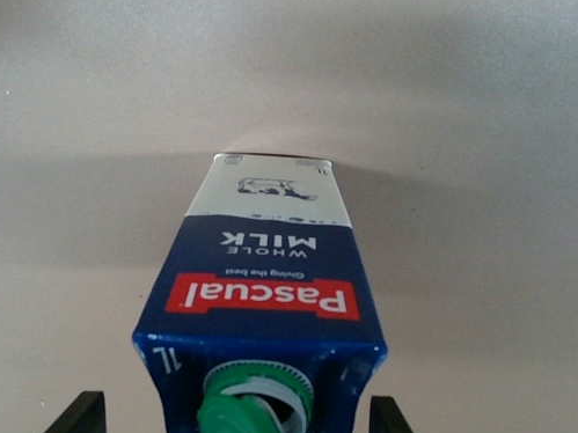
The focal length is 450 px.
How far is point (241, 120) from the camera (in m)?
0.28
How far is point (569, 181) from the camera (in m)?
0.29
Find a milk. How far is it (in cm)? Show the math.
Location: (261, 350)
Opposite edges: (132, 338), (383, 338)
Span in pixels = 383 - 132 = 251 px
Physical span: about 6.8 cm
Distance from the camera = focal length * physical span / span in pixels = 450 * 6.8 / 251 = 12.2 cm
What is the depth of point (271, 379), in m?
0.12
